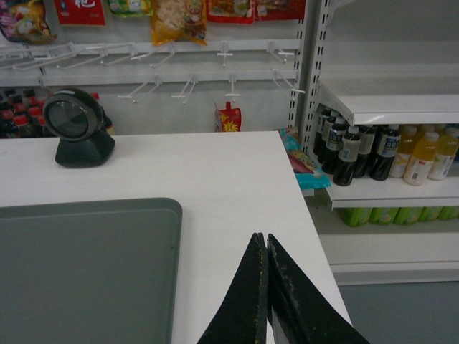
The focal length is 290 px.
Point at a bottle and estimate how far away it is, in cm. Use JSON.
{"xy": [386, 150], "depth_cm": 94.9}
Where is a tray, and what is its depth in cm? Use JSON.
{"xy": [88, 268], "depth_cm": 34.3}
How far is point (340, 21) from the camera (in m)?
0.95
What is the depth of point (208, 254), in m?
0.36
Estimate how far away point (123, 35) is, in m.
0.92
